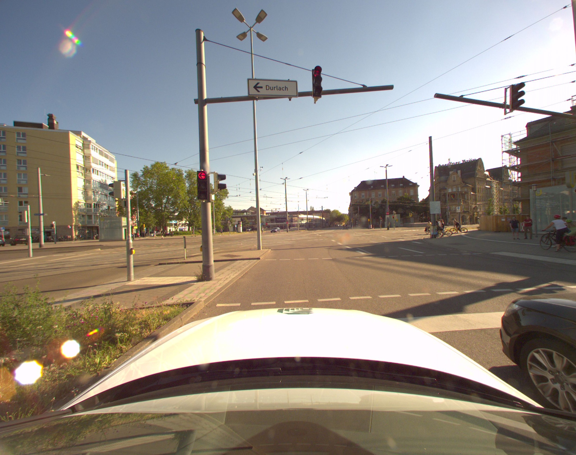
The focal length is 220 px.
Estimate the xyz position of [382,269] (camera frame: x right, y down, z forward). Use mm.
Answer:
(3201, 1506, 7654)

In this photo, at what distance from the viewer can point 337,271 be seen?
7.40 m

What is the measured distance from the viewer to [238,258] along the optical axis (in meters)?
10.2

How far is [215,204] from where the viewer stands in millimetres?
68113

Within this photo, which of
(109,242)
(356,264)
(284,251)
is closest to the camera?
(356,264)

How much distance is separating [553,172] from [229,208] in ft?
246

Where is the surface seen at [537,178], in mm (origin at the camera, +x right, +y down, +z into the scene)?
(28953, -5614, 25472)

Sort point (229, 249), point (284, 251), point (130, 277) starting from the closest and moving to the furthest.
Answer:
point (130, 277) < point (284, 251) < point (229, 249)

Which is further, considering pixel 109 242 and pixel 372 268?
pixel 109 242

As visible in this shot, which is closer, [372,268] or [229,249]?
[372,268]

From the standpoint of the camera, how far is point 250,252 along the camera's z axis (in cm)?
1225

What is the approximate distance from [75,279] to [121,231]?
38484mm

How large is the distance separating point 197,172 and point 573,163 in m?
37.8

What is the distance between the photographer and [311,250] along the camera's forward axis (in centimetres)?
1408

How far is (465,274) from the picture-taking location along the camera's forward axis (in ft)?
22.1

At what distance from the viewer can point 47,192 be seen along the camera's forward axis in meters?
44.0

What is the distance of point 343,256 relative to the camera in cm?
1133

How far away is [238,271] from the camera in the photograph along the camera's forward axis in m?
7.47

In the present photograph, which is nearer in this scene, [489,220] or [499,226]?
[499,226]

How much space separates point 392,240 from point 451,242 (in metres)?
4.57

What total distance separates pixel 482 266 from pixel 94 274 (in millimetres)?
14579

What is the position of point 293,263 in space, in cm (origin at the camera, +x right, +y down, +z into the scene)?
(5, 156, 906)

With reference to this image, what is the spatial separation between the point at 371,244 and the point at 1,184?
68.3m
